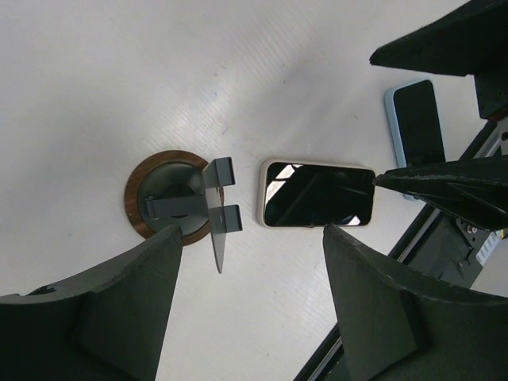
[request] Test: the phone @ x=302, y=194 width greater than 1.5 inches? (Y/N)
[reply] Y
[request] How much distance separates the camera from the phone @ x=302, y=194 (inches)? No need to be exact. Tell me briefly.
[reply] It's about 13 inches away.
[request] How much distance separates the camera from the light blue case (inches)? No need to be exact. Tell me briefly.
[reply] That's 15 inches.
